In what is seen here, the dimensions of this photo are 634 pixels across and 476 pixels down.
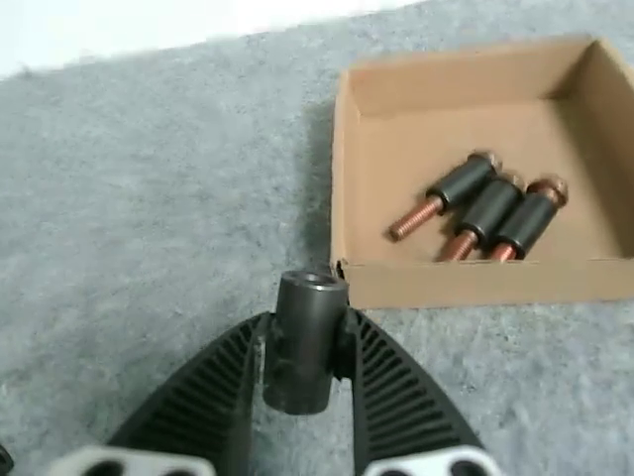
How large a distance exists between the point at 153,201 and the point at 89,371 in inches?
4.32

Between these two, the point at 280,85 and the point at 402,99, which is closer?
the point at 402,99

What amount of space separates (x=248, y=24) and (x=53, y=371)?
32.7cm

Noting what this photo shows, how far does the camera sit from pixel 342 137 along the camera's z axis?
0.760 ft

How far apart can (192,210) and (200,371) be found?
0.617 feet

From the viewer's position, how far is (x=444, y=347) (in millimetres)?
195

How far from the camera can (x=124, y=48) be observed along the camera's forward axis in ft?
1.350

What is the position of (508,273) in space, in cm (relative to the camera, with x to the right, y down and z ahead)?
(7.3, 1.4, 18.2)

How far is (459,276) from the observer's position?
185 millimetres

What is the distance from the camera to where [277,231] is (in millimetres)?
250

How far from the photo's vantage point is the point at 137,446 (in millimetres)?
75

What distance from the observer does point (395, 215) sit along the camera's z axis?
0.801 feet

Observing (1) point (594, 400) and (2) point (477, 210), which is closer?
(1) point (594, 400)

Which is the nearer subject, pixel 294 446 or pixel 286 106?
pixel 294 446

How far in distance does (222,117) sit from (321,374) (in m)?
0.255

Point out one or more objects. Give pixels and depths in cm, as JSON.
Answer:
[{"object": "black sleeve", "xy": [302, 346], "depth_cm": 11.7}, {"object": "cardboard box", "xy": [466, 284], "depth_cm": 19.0}]

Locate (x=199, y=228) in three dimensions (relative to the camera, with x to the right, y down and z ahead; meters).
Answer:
(-0.075, -0.005, 0.260)

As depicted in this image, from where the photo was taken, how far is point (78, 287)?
244mm
